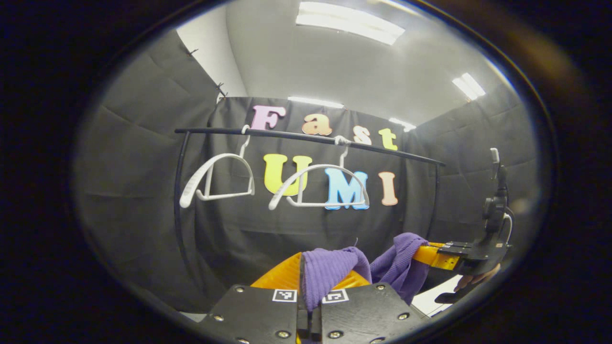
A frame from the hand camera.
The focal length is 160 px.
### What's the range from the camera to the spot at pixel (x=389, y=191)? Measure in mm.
918 mm

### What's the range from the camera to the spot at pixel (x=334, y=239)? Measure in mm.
787 mm

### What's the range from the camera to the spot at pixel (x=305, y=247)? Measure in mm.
769 mm

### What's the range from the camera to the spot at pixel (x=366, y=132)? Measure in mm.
1127 mm

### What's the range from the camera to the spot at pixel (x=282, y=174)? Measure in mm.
969 mm

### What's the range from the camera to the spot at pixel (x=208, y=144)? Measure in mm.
971 mm

